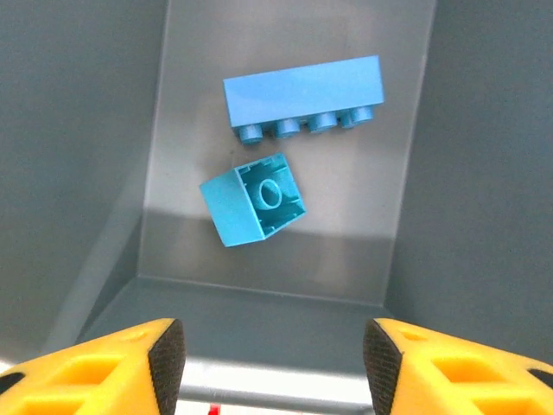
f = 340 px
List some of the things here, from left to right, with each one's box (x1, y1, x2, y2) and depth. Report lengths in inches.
1. gray plastic bin: [0, 0, 553, 412]; 5.5 in
2. blue toy brick: [200, 153, 306, 246]; 5.9 in
3. blue toy brick: [223, 56, 384, 144]; 5.3 in

